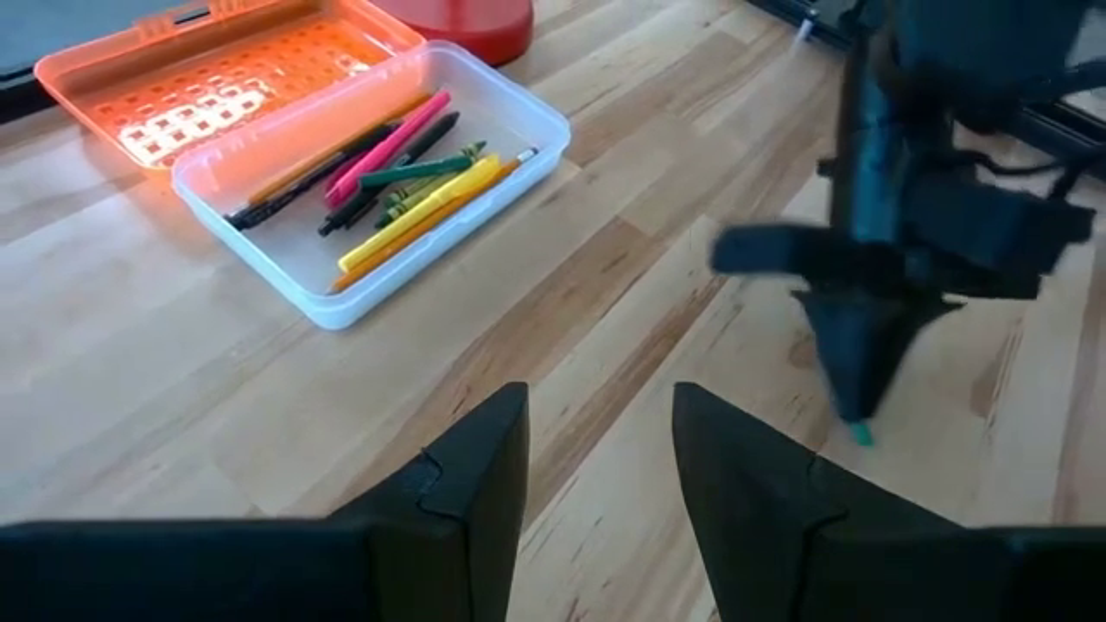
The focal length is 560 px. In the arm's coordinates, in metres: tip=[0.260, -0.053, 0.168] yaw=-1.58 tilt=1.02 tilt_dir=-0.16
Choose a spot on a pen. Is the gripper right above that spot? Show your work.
Pen: pixel (481, 171)
Spot straight below the gripper: (493, 593)
Gap right in the image ≈ -0.028 m
Gap up in the image ≈ 0.247 m
Image right, in the arm's axes = (cos(yaw), sin(yaw)) = (cos(-1.58), sin(-1.58)) = (-0.009, -1.000)
Image up, in the arm's axes = (-sin(yaw), cos(yaw)) = (1.000, -0.009)
Move = gap right × image right + gap up × image up = -0.028 × (-0.009, -1.000) + 0.247 × (1.000, -0.009) = (0.247, 0.026) m
Target = tip + move = (0.260, -0.053) + (0.247, 0.026) = (0.507, -0.027) m
Length of the move = √(0.247² + 0.026²) = 0.248 m
Lined up (within 0.02 m)? 0.248 ≥ 0.02, so no
